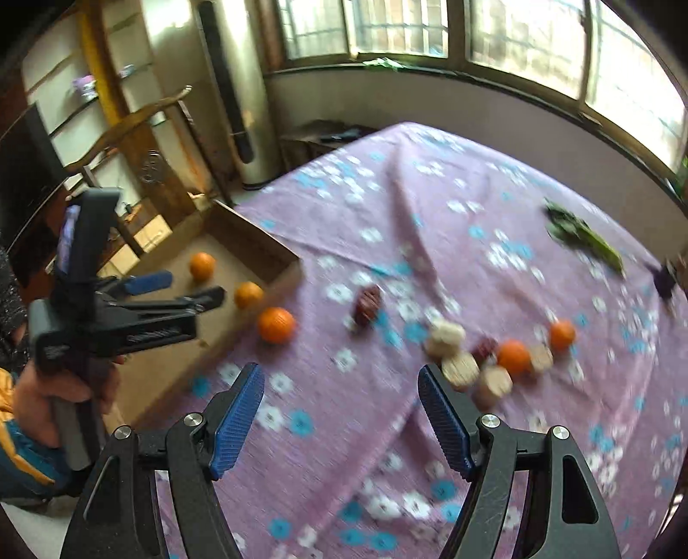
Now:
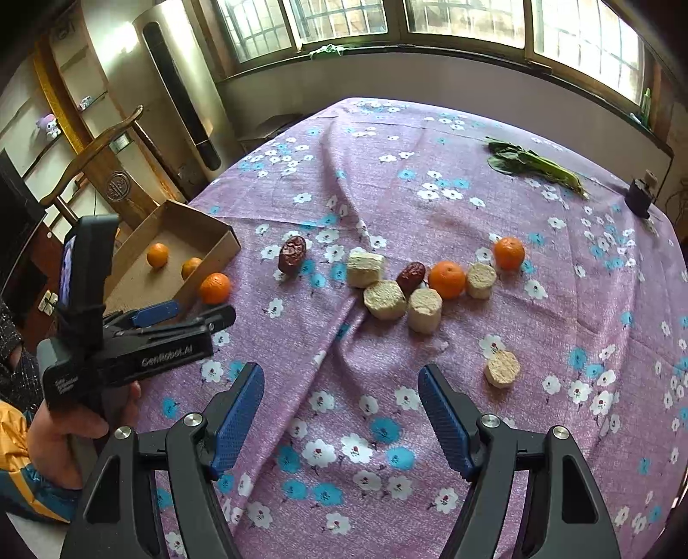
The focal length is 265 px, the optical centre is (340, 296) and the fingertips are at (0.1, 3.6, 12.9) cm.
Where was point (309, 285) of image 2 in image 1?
[382, 341]
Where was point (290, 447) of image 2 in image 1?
[354, 501]
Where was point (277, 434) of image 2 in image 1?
[350, 494]
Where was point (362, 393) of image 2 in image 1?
[431, 459]
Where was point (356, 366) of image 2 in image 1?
[429, 433]
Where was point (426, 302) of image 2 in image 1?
[499, 383]
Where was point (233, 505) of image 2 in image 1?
[289, 552]
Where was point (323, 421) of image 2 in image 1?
[388, 479]
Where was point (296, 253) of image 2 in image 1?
[374, 307]
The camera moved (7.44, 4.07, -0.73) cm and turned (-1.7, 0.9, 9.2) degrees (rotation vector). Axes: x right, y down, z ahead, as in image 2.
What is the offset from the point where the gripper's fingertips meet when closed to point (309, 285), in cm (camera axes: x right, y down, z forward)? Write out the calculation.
In image 1: (382, 341)
Lens distortion: small
With the camera's turn undone = (382, 341) rotated by (1.7, -0.9, -9.2) degrees = (384, 326)
Parallax in x = 384 - 309 = 75 px
Pixels from centre = 384 - 340 = 44 px
Depth = (focal length * move right - pixels from centre * move ahead) / parallax = (265 * 7.44 - 44 * (-0.73)) / 75 = (1971.6 - (-32.12)) / 75 = 2003.72 / 75 = 26.7 cm
Right of the camera = (x - centre x) * depth / focal length = (309 - 340) * 26.7 / 265 = -3.1 cm
Down from the camera = (y - centre y) * depth / focal length = (285 - 296) * 26.7 / 265 = -1.1 cm
From the fingertips = (right, down, depth) - fingertips = (-3.1, -1.1, 26.7) - (0.1, 3.6, 12.9) = (-3.2, -4.7, 13.8) cm
Between the fingers? no
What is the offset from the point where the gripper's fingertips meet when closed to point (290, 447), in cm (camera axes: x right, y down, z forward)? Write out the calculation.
In image 1: (354, 501)
Lens distortion: too large to triangulate
Depth by eye: about 18.1 cm
Right of the camera: about -3.9 cm
Down from the camera: about 11.8 cm
From the fingertips = (right, down, depth) - fingertips = (-3.9, 11.8, 18.1) - (0.1, 3.6, 12.9) = (-4.0, 8.2, 5.2) cm
Between the fingers? no
